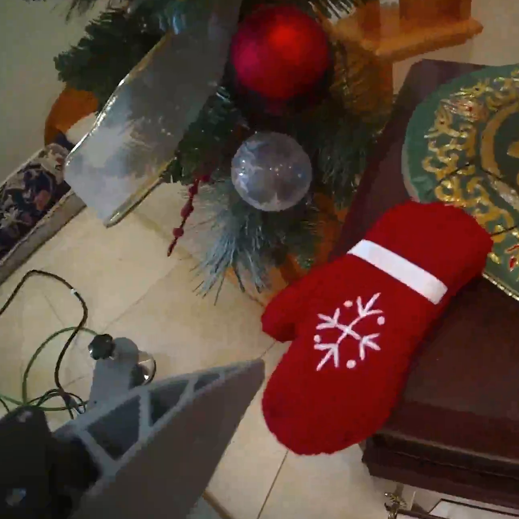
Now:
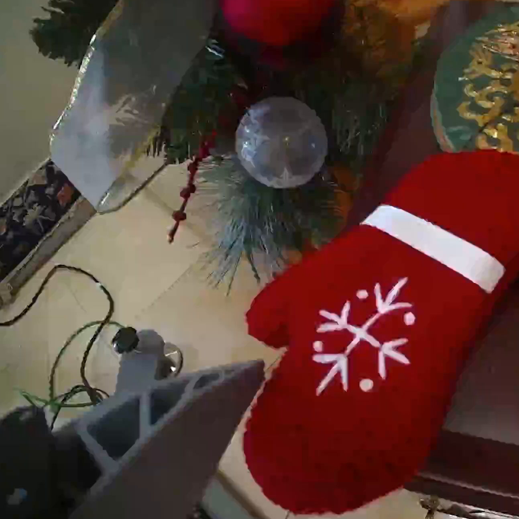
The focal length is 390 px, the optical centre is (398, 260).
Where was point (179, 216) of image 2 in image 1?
[178, 232]
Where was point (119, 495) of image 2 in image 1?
on the gripper
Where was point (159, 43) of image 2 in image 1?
[178, 89]
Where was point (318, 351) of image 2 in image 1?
[317, 341]
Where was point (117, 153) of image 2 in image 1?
[127, 174]
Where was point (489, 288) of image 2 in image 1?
[435, 302]
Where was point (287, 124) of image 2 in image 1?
[277, 156]
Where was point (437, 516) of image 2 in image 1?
[400, 518]
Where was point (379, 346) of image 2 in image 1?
[360, 339]
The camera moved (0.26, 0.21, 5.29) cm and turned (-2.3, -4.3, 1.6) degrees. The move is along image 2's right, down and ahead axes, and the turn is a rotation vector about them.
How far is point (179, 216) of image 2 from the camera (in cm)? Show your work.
Same point in image 1: (178, 232)
Lens distortion: too large to triangulate
Estimated depth ≈ 31.6 cm
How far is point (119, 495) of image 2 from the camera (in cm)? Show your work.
Same point in image 1: it moves with the camera, so can't triangulate
Estimated depth ≈ 5.4 cm
